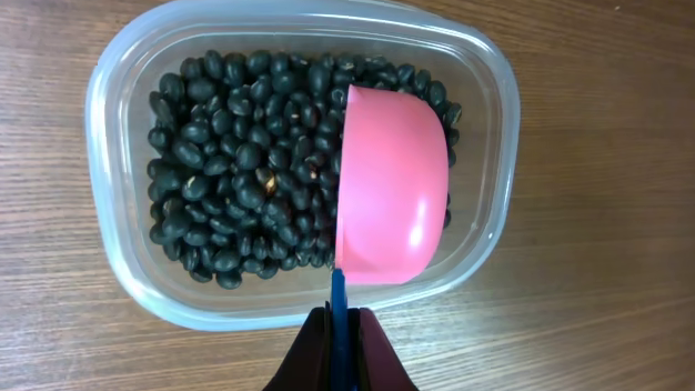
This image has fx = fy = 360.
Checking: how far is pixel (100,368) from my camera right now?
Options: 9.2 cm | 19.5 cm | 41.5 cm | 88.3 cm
19.5 cm
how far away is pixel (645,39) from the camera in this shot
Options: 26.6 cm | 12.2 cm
26.6 cm
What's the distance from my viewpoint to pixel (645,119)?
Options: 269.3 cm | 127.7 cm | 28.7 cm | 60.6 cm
28.7 cm
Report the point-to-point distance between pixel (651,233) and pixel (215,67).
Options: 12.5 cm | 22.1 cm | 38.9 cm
38.9 cm
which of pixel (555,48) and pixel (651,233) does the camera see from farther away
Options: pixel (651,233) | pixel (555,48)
pixel (651,233)
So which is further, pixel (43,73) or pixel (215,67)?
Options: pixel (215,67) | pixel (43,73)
pixel (43,73)
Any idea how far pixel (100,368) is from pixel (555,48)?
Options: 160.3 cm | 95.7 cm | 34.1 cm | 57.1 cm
34.1 cm
